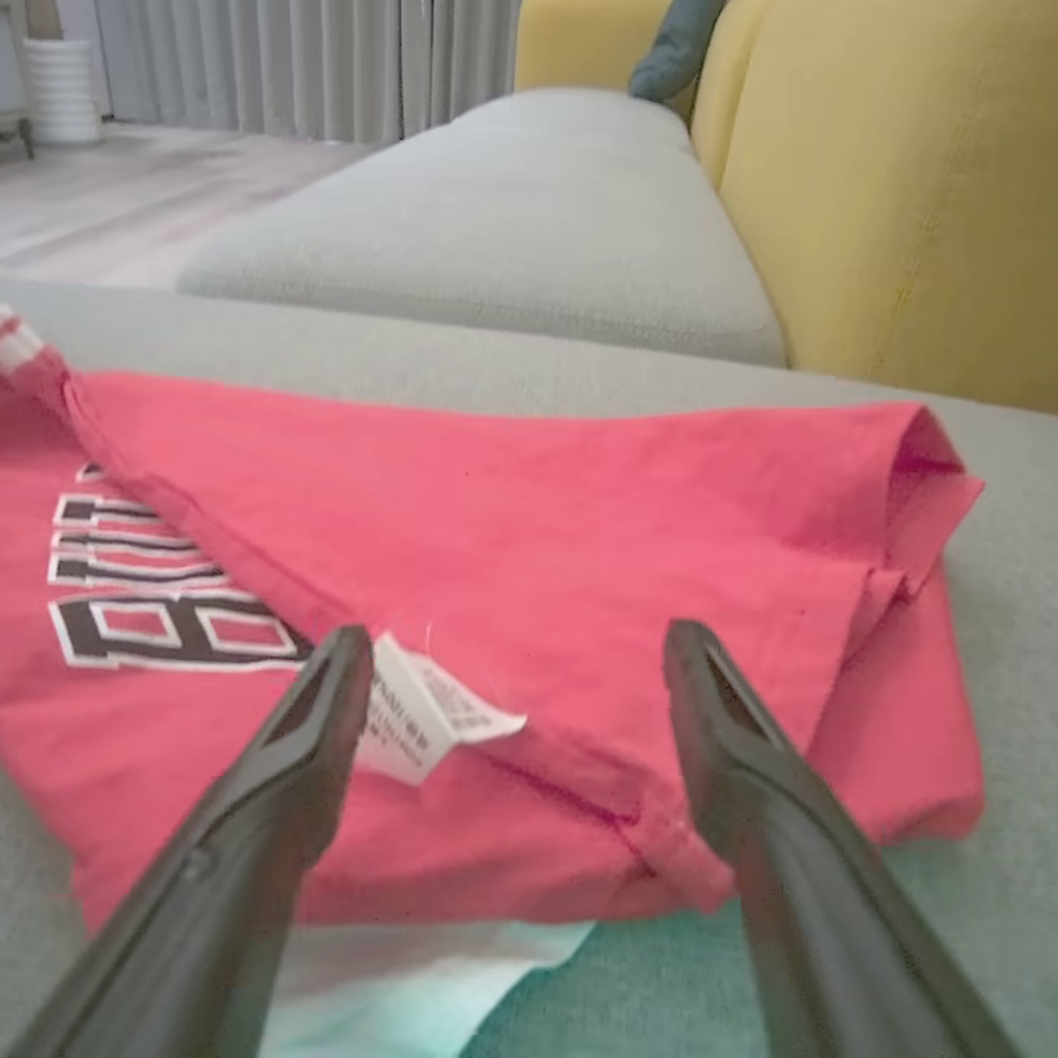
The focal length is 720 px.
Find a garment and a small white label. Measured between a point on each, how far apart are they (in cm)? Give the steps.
Garment: at (515, 538), depth ≈ 22.1 cm
Small white label: at (429, 714), depth ≈ 13.9 cm
Gap in the image plane ≈ 4.3 cm
Depth gap = 22.1 − 13.9 = 8.2 cm
Distance = √(gap in the image plane² + depth gap²) = √(4.3² + 8.2²) = 9.3 cm
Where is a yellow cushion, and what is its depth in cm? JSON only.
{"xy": [1057, 188], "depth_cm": 44.1}
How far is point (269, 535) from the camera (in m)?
0.202
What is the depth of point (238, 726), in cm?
15.4
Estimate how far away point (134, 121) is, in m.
3.560
